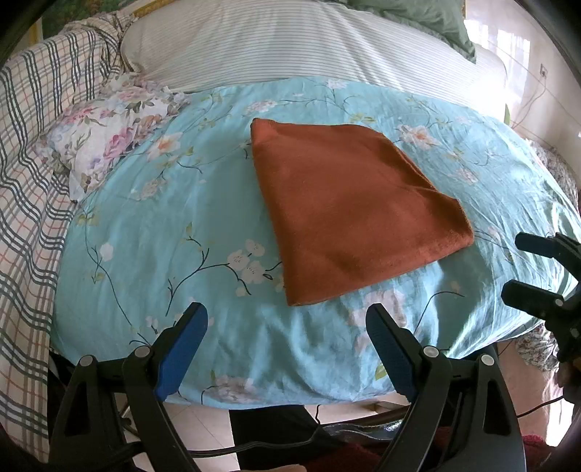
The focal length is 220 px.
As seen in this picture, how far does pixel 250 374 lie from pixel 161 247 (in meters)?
0.188

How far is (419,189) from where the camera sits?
253 millimetres

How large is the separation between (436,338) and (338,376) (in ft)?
0.366

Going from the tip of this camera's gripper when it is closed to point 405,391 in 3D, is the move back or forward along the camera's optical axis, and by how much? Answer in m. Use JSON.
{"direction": "back", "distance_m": 0.069}

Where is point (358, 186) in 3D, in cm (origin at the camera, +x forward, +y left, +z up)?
(25.5, -8.7, 7.0)

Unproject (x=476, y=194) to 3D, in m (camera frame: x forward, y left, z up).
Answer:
(0.270, -0.318, 0.084)

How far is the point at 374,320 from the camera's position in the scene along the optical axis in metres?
0.098

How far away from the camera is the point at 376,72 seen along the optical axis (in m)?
0.495

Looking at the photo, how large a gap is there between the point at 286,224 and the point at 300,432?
341 millimetres

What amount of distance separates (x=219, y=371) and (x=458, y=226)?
311 mm

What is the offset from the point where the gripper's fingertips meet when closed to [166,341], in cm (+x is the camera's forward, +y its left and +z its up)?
(-5.6, 4.7, -0.4)

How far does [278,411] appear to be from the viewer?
307 millimetres

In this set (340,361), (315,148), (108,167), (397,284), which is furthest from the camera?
(108,167)

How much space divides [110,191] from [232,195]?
0.279 metres

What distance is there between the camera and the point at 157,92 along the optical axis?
0.500m

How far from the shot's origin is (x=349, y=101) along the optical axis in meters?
0.476

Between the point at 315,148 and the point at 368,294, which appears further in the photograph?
the point at 315,148

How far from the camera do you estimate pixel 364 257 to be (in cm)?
20.2

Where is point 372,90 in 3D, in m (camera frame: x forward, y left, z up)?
(0.511, -0.253, 0.454)

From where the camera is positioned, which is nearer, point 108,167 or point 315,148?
point 315,148

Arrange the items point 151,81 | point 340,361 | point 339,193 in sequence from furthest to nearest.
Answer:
1. point 151,81
2. point 339,193
3. point 340,361

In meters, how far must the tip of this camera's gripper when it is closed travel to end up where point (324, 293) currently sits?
0.073

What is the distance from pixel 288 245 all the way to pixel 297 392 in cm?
14.6

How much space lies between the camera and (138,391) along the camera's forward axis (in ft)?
0.157

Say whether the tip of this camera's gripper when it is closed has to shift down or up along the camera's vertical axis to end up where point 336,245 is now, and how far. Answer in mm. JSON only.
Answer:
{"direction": "up", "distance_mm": 34}

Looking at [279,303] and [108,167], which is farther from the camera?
[108,167]

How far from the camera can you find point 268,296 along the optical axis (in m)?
0.216
